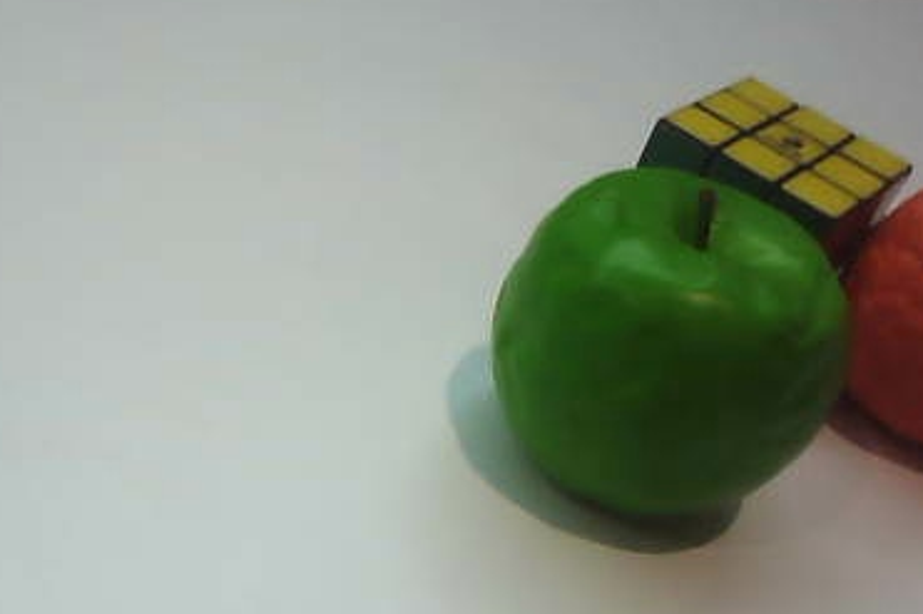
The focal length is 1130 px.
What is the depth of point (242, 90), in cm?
39.6
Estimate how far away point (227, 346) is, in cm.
29.9
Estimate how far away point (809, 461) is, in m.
0.32
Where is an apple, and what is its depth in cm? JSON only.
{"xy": [670, 329], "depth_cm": 23.6}
